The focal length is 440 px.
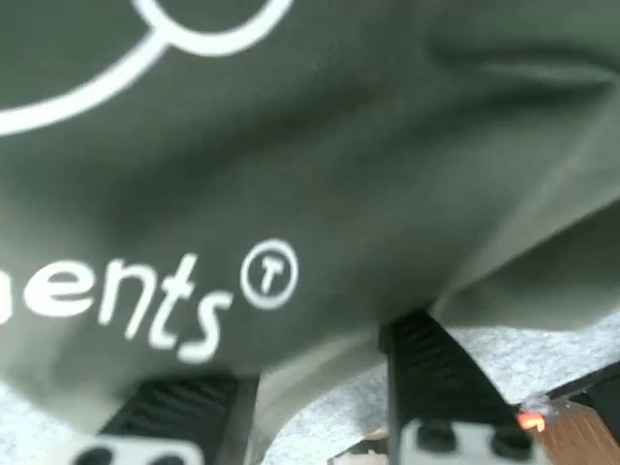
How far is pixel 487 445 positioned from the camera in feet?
0.244

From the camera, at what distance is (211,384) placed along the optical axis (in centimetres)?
9.5

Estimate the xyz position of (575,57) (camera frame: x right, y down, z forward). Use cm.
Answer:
(5.8, -3.8, 9.4)

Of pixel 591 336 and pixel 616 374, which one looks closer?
pixel 591 336

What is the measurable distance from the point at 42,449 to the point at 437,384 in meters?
0.187

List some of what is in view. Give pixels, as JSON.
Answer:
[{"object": "olive shirt", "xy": [321, 165]}]

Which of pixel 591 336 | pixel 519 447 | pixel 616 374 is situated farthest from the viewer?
pixel 616 374

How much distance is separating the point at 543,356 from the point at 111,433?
0.192 metres

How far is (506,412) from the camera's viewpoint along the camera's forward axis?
8.3cm

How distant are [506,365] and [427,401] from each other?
0.459ft

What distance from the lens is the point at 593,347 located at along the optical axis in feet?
0.670

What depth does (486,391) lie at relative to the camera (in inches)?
3.46

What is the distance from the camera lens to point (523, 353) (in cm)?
19.9

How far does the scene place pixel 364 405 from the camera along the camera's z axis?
208 millimetres

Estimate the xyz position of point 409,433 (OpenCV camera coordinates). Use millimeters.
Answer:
(17, 34, 76)

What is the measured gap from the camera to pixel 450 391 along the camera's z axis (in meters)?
0.088

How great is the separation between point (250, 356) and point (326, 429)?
12.8 cm
